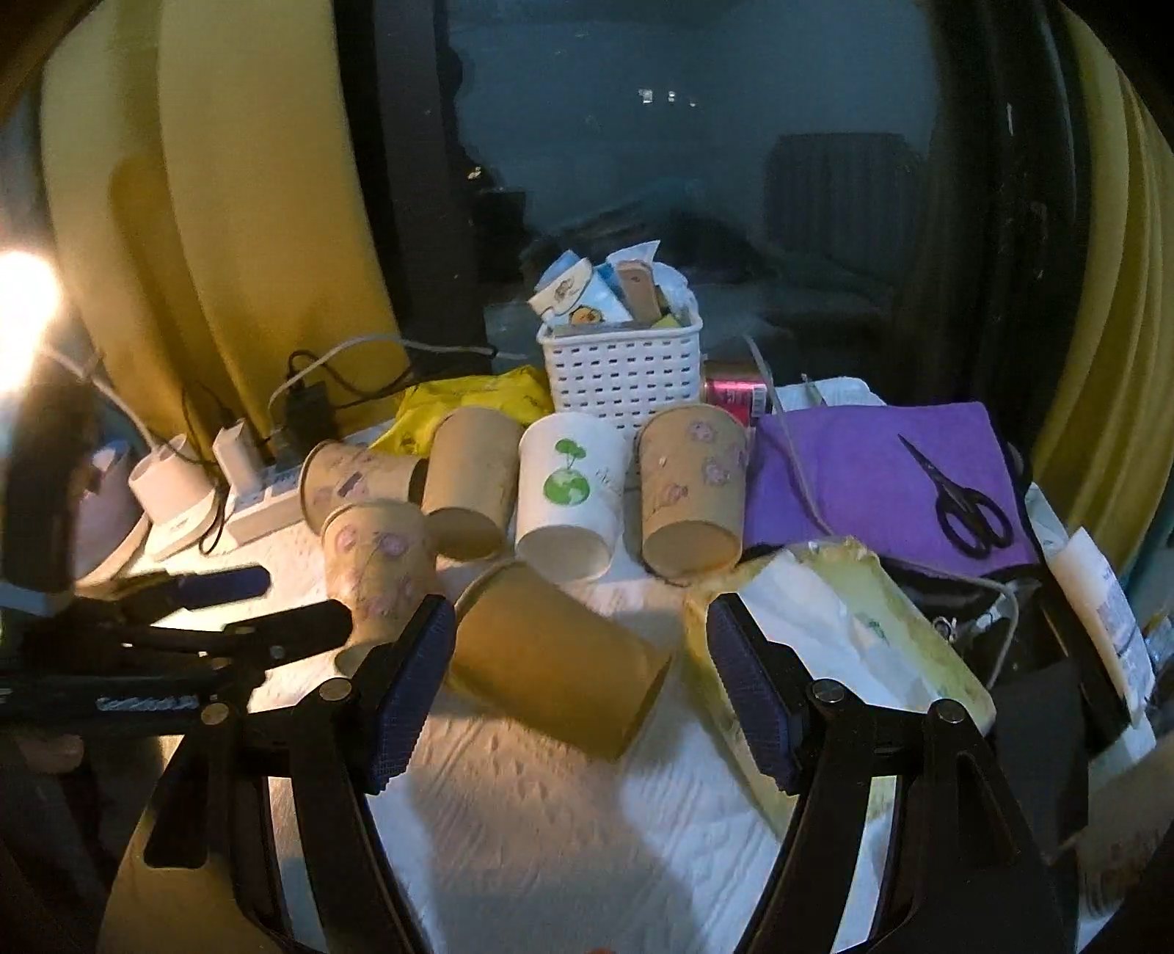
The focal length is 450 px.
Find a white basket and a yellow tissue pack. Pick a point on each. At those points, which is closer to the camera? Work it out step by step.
White basket: at (617, 376), depth ≈ 27.4 cm
Yellow tissue pack: at (519, 392), depth ≈ 33.2 cm
Depths: 27.4 < 33.2
Closer to the camera: white basket
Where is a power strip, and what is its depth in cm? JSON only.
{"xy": [263, 511], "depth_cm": 30.7}
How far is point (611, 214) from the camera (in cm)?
41.0
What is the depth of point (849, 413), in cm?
28.4
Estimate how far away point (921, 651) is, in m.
0.132
